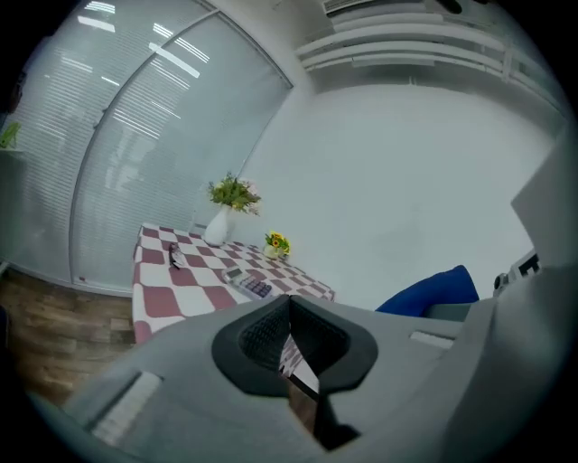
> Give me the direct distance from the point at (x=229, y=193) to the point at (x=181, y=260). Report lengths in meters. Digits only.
0.332
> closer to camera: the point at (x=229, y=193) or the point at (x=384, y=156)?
point at (x=229, y=193)
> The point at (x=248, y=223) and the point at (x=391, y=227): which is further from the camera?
point at (x=248, y=223)
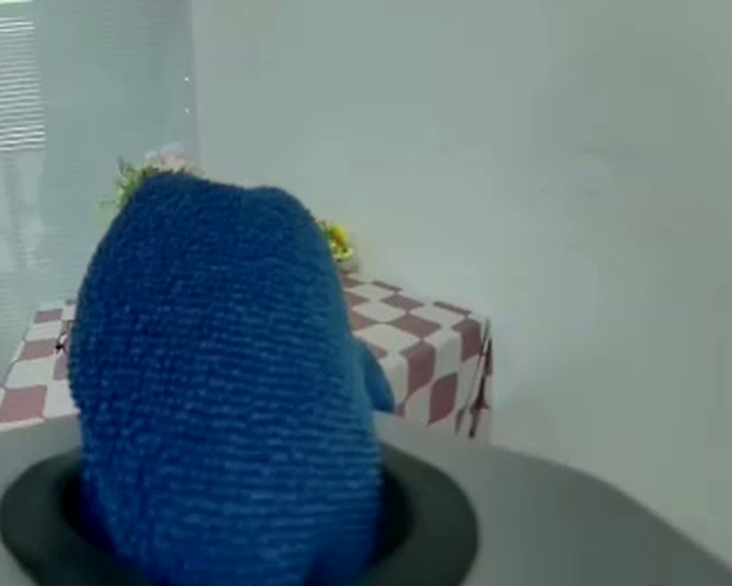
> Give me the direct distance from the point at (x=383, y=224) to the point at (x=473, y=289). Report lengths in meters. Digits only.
0.247
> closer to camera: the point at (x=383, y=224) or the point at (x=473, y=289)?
point at (x=473, y=289)
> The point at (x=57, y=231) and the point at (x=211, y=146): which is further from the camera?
point at (x=211, y=146)
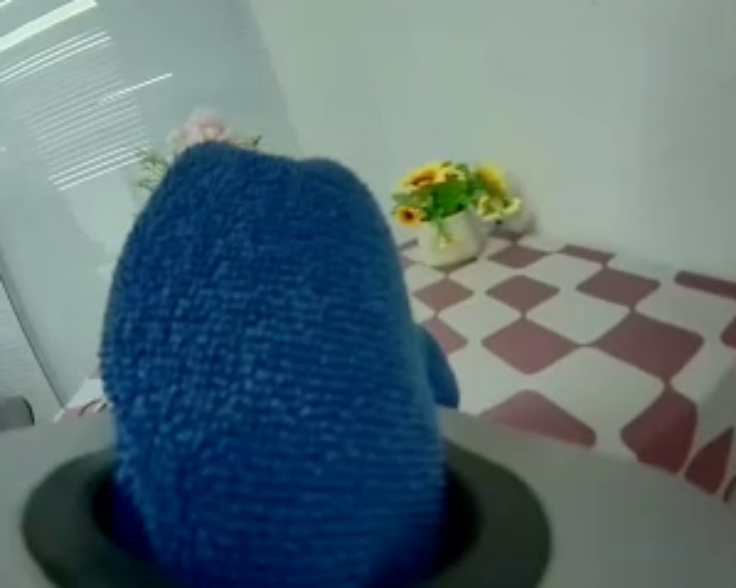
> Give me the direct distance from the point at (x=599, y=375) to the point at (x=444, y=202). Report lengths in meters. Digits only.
0.339
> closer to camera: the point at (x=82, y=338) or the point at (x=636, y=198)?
point at (x=636, y=198)
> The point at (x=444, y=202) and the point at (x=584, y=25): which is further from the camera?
point at (x=444, y=202)
